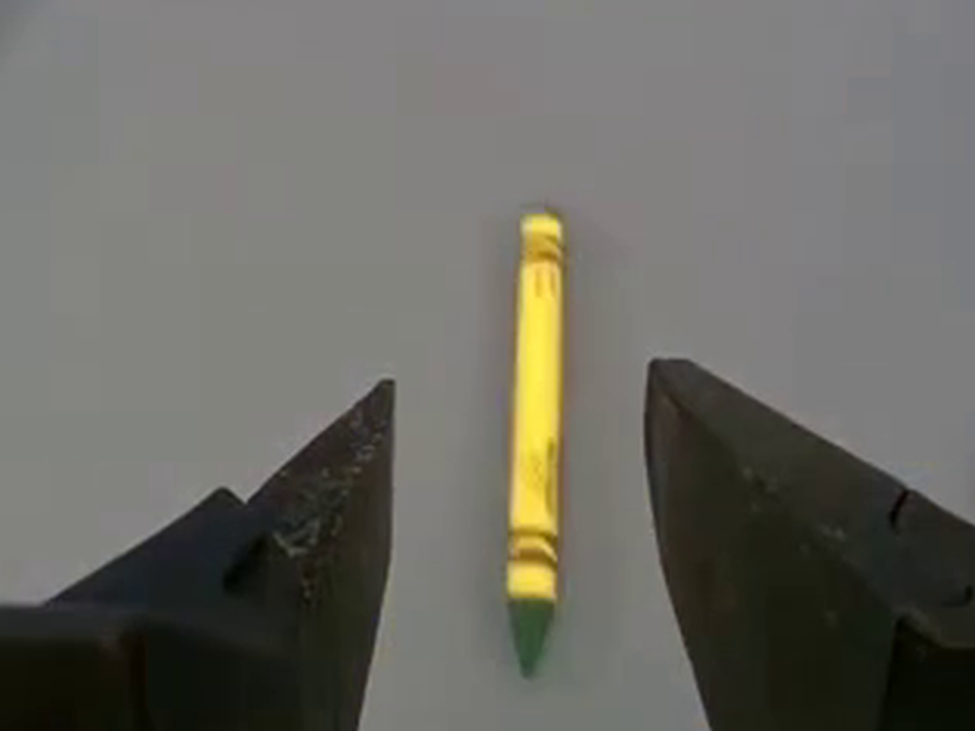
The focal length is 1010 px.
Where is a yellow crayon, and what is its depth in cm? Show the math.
Pixel: (537, 428)
Opposite edges: (530, 673), (541, 215)
Span in the image = √((541 - 530)² + (673 - 215)²) = 458 px
True span ≈ 8.8 cm
Depth = focal length × true span / span in the image = 1010 × 8.8 / 458 = 19.4 cm
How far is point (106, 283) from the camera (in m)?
0.22
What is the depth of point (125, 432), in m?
0.20
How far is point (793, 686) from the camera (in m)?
0.07
